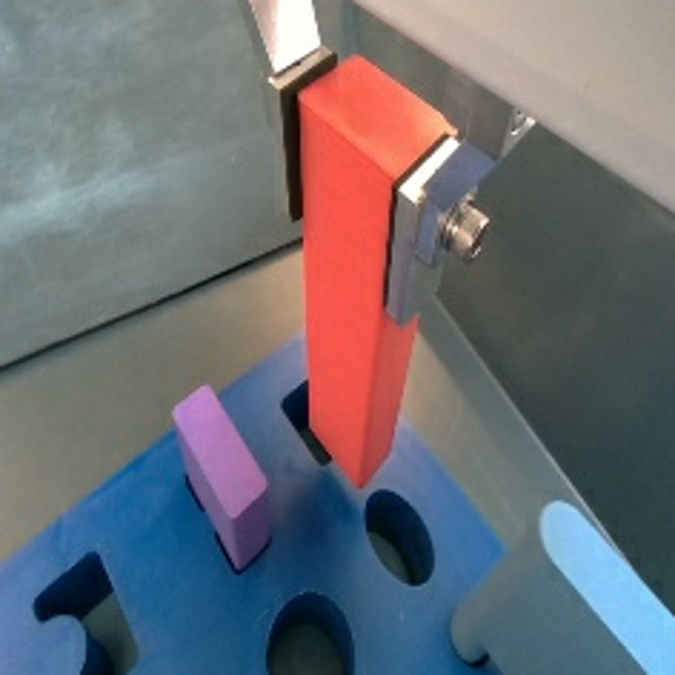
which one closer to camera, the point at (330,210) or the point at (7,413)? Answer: It looks like the point at (330,210) is nearer.
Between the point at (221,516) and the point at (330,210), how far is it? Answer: The distance is about 12.6 centimetres.
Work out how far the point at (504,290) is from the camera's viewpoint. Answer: The depth is 35.8 centimetres.
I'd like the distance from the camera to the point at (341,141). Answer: The depth is 12.2 centimetres.
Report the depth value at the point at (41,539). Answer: 22.7 centimetres.
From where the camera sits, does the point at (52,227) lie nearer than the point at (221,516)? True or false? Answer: false
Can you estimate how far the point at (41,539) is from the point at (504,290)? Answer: Approximately 33.2 centimetres.
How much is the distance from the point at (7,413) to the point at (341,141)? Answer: approx 30.9 centimetres
